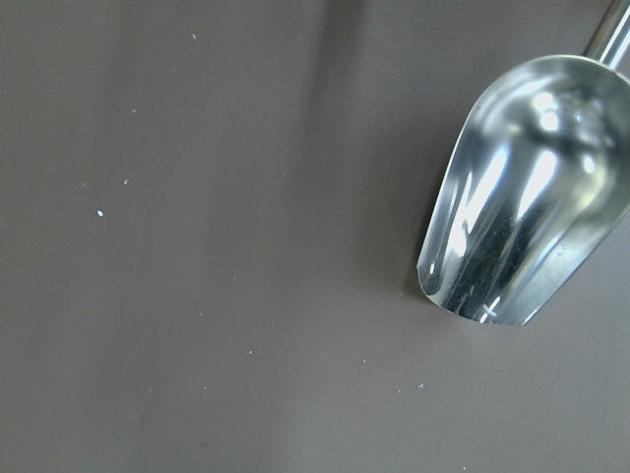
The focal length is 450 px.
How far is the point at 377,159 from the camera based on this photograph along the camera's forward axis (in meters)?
0.272

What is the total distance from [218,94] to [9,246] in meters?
0.151

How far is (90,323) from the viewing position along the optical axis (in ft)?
0.863

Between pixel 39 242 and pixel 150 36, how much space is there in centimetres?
13.8

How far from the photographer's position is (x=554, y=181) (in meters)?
0.244

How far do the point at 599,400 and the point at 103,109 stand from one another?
340 millimetres

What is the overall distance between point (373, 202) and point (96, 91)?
0.580 feet

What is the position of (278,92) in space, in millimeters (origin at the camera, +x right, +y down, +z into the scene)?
(-23, -85, 272)

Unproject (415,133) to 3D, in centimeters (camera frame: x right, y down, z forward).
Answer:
(6.0, -6.1, 27.3)

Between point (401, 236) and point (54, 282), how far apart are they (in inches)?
8.02

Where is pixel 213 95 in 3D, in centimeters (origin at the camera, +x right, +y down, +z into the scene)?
(-6.1, -8.3, 27.1)

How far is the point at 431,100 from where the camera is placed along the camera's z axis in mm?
274

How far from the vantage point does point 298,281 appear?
0.876 ft

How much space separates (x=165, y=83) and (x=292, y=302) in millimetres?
150

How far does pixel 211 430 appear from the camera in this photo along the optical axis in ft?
0.859

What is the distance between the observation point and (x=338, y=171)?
271 millimetres

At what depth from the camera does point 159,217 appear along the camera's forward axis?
267 millimetres

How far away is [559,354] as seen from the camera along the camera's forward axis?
0.269 metres
